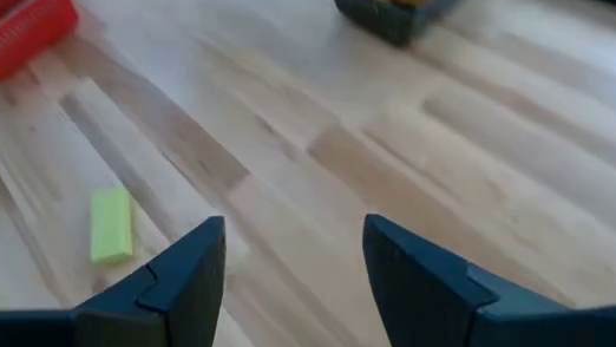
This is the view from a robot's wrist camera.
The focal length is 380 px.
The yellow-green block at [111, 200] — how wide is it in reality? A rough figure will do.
3 cm wide.
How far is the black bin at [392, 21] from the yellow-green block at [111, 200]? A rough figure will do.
That's roughly 29 cm.
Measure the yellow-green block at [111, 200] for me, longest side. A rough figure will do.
6 cm end to end.
